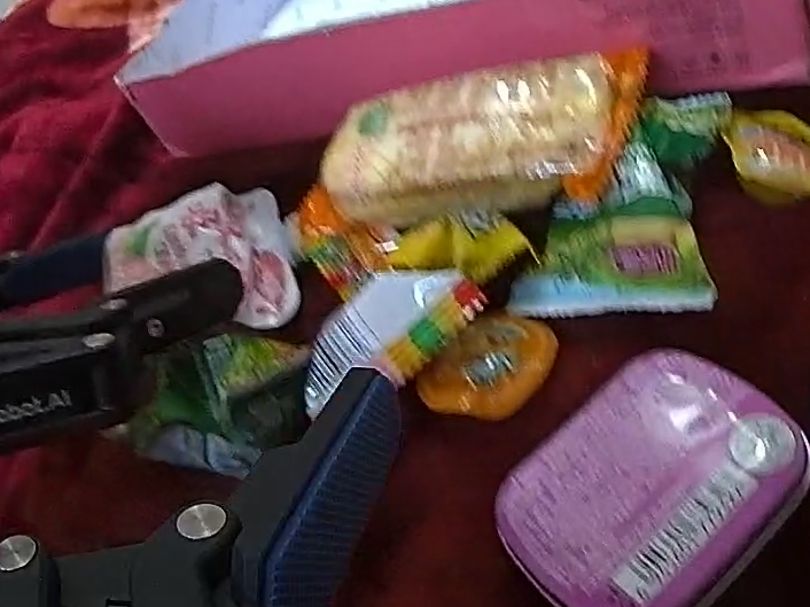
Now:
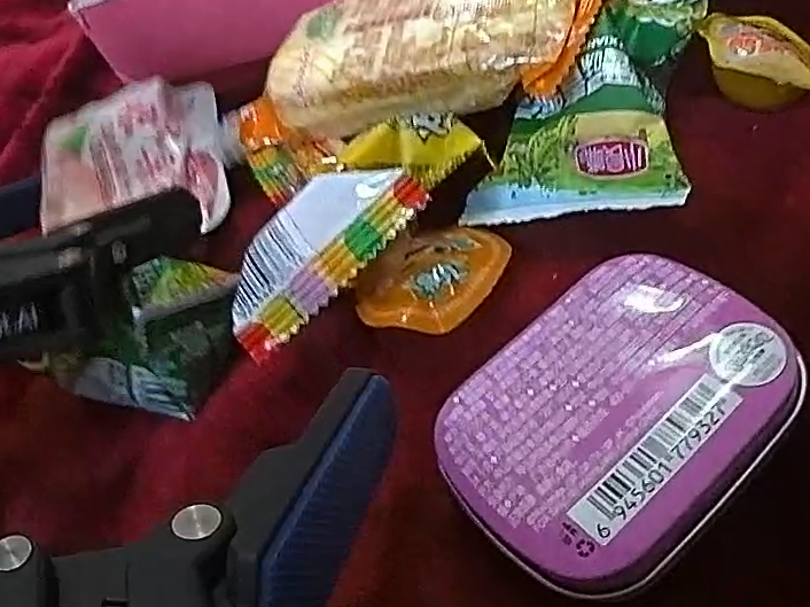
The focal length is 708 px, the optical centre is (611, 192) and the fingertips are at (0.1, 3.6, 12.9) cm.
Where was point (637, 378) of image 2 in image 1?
[669, 464]
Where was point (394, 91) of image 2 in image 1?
[445, 191]
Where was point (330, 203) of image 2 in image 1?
[395, 301]
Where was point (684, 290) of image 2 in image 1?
[707, 384]
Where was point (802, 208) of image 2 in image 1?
out of view
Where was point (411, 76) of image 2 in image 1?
[462, 180]
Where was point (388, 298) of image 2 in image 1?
[446, 383]
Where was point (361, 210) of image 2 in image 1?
[425, 310]
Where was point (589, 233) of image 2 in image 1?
[626, 330]
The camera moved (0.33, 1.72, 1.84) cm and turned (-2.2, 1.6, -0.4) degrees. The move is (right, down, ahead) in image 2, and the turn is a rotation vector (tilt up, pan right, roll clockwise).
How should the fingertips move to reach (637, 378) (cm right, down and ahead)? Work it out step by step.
In image 1: (669, 464)
Lens distortion: too large to triangulate
Estimated depth ≈ 11.2 cm
Right of the camera = (x − centre x) × depth ÷ focal length = (637 − 611) × 11.2 ÷ 708 = 0.4 cm
Down from the camera = (y − centre y) × depth ÷ focal length = (378 − 192) × 11.2 ÷ 708 = 2.9 cm
From the fingertips = (right, down, depth) − fingertips = (0.4, 2.9, 11.2) − (0.1, 3.6, 12.9) = (0.3, -0.7, -1.7) cm
Between the fingers? maybe
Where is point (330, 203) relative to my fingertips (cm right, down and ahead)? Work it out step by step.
In image 1: (395, 301)
Lens distortion: small
With the camera's turn undone = (395, 301) rotated by (2.2, -1.6, 0.4) degrees = (374, 273)
Disparity in y = 273 − 203 = 70 px
Pixels from centre = 273 − 192 = 81 px
Depth = (focal length × move down − pixels from centre × move ahead) ÷ disparity = (708 × 1.72 − 81 × 1.84) ÷ 70 = (1217.76 − 149.04) ÷ 70 = 1068.72 ÷ 70 = 15.3 cm
Right of the camera ≈ -6.4 cm
Down from the camera ≈ 0.3 cm
From the fingertips = (right, down, depth) − fingertips = (-6.4, 0.3, 15.3) − (0.1, 3.6, 12.9) = (-6.5, -3.3, 2.4) cm
Between the fingers? no
